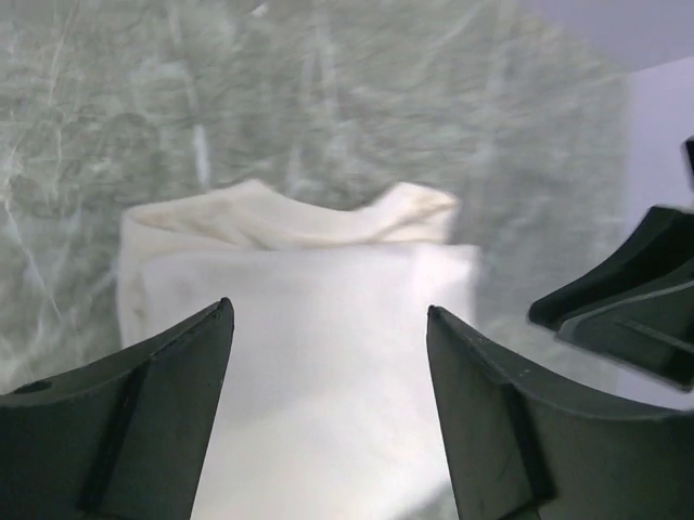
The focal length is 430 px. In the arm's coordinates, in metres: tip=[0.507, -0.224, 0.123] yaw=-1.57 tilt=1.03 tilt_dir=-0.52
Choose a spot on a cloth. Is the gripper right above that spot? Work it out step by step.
Cloth: pixel (326, 432)
Spot straight below the gripper: (203, 286)
Error right in the image: about 0.083 m
Error up in the image: about -0.105 m
Image right, in the arm's axes = (cos(yaw), sin(yaw)) = (cos(-1.57), sin(-1.57)) = (0.001, -1.000)
Image up, in the arm's axes = (-sin(yaw), cos(yaw)) = (1.000, 0.001)
Move = error right * image right + error up * image up = 0.083 * (0.001, -1.000) + (-0.105) * (1.000, 0.001) = (-0.105, -0.083) m
New position = tip + move = (0.507, -0.224) + (-0.105, -0.083) = (0.402, -0.307) m
Distance to move = sqrt((-0.105)^2 + (-0.083)^2) = 0.134 m
Lined up (within 0.02 m)? 0.134 >= 0.02, so no
